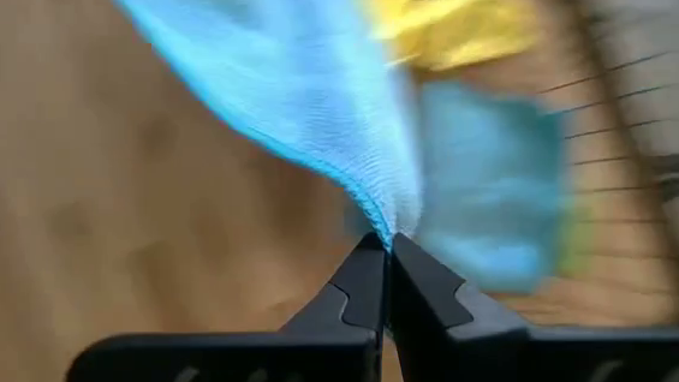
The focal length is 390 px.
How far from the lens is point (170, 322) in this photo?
1.241 feet

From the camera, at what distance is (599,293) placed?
18.24 inches

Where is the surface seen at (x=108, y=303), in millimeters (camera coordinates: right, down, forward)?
(-218, 106, 370)

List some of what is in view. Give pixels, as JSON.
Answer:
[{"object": "teal towel", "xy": [388, 228]}]

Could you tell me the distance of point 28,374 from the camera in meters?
0.354

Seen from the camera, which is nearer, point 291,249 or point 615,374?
point 615,374

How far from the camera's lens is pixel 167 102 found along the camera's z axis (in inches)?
15.55

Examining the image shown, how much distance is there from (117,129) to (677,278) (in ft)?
2.229

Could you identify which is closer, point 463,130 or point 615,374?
point 615,374

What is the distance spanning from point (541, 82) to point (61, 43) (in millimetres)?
532

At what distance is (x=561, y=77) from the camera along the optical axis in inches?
18.89

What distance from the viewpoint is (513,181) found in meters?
0.455

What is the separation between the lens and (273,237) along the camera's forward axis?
15.83 inches

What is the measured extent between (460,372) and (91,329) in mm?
412

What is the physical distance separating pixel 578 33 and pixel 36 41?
61.9 cm

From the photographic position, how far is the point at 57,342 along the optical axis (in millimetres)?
360

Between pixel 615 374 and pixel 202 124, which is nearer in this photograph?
pixel 615 374

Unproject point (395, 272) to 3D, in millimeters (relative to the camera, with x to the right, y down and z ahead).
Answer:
(13, 18, 87)
